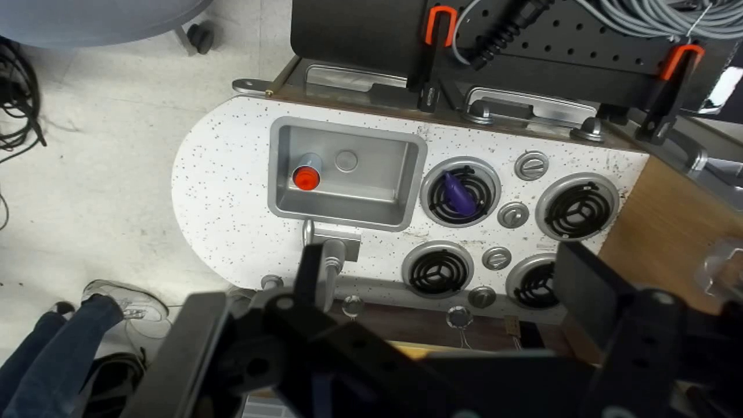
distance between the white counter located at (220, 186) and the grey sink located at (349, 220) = 0.229m
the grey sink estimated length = 0.253m
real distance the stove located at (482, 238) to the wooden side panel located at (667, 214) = 0.280m
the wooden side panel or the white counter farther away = the white counter
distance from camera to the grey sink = 0.754m
